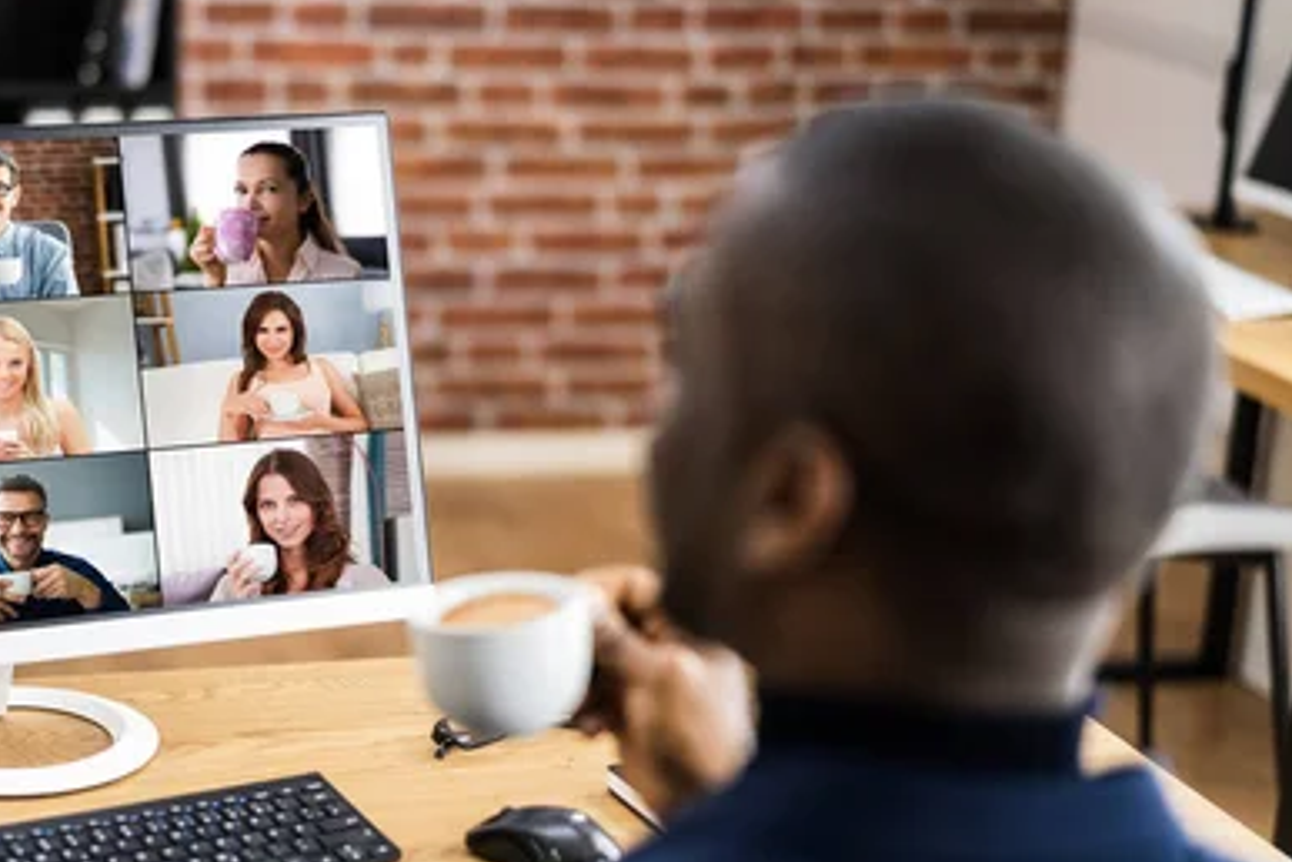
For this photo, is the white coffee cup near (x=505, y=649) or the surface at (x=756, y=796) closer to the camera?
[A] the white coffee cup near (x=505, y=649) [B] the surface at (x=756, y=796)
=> [B]
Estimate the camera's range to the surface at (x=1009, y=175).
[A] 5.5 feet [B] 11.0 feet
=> [A]
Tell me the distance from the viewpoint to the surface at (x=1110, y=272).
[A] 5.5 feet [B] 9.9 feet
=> [A]
